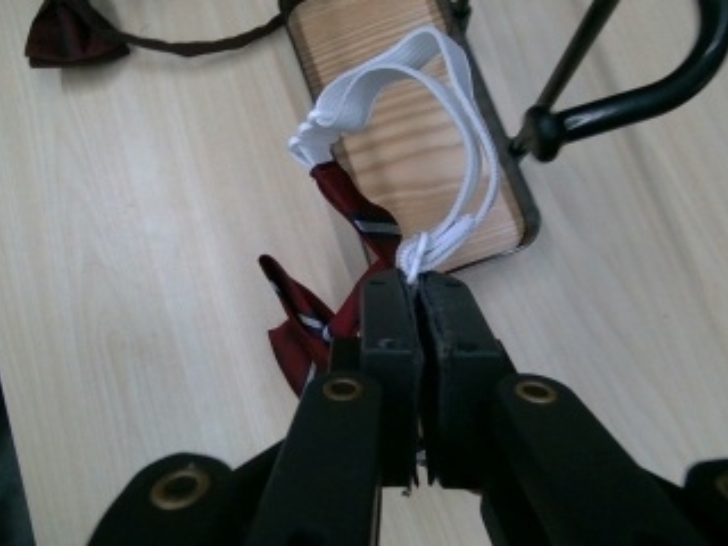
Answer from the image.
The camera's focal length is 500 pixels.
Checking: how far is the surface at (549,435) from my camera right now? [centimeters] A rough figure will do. About 6cm.
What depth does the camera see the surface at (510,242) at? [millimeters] About 292mm.
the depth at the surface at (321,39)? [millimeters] About 311mm.
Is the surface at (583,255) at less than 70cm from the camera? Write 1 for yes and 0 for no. 1
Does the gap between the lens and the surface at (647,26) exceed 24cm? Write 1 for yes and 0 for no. 1
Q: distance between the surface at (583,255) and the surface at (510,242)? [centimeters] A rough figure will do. About 5cm.
